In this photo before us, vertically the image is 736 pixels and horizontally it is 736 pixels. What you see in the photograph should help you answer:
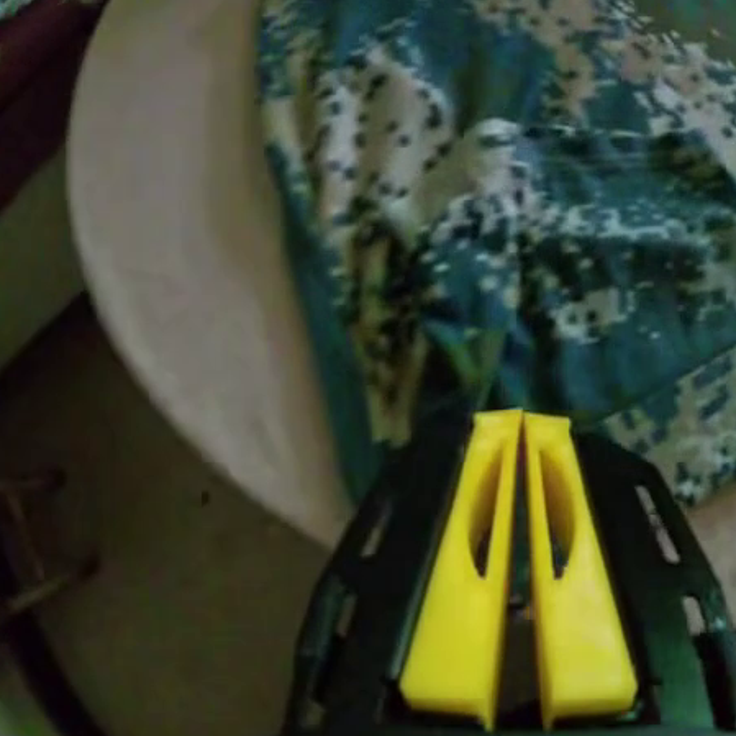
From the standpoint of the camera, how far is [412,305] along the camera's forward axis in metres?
0.184

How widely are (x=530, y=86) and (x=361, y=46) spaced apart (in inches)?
3.32

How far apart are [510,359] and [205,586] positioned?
0.947 metres

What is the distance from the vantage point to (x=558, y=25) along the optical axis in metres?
0.189

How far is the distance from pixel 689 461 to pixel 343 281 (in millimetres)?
160

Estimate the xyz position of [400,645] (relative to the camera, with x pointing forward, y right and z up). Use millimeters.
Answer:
(63, 3, -42)

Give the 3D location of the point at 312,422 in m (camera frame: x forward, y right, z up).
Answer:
(0.197, -0.024, -0.022)

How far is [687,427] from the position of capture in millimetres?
151

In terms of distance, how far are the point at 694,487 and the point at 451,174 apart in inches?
6.36

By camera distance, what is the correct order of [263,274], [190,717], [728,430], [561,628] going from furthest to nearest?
[190,717] → [263,274] → [728,430] → [561,628]

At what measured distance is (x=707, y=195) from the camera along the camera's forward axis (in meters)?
0.157

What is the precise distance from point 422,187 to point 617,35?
0.451 ft

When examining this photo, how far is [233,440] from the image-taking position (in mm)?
206

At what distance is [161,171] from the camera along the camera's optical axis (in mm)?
233

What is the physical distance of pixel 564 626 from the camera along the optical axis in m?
0.060

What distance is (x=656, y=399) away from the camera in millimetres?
157

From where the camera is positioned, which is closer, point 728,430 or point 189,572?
point 728,430

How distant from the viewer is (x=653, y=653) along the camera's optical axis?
1.96 inches

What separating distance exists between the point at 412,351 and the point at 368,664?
134mm

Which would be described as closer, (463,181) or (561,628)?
(561,628)

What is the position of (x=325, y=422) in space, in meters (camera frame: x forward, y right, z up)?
(0.195, -0.018, -0.022)

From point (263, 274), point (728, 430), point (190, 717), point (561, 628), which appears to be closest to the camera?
point (561, 628)
